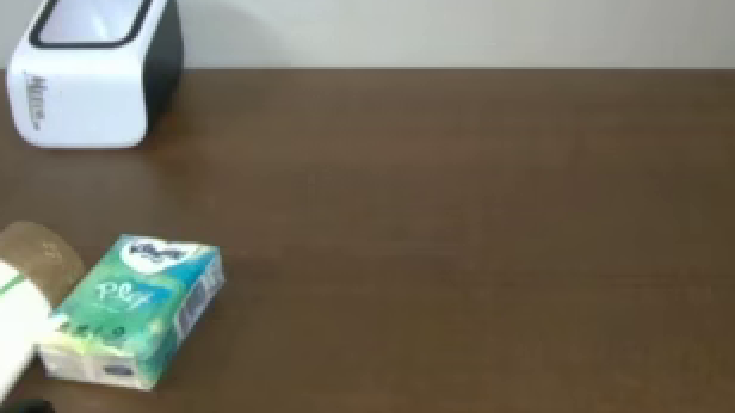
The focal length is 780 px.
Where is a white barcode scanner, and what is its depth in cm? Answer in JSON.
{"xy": [96, 63], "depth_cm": 49.4}
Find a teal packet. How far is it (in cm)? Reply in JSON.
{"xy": [122, 323], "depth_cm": 32.4}
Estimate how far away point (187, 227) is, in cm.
43.6
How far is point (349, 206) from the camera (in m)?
0.453
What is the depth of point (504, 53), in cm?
62.3
